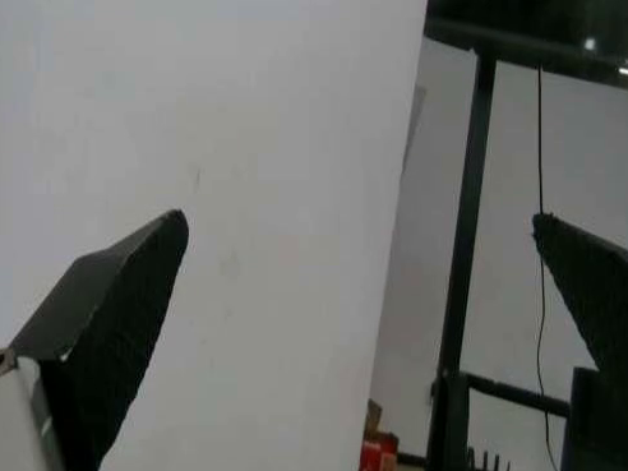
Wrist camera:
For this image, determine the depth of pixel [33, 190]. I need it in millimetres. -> 419 mm.
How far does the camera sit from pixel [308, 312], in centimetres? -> 49 cm.
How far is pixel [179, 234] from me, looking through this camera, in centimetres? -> 12 cm.
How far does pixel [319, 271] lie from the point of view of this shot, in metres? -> 0.50 m.
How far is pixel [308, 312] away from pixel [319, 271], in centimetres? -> 4 cm.
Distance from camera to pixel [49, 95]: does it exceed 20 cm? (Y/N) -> Y.
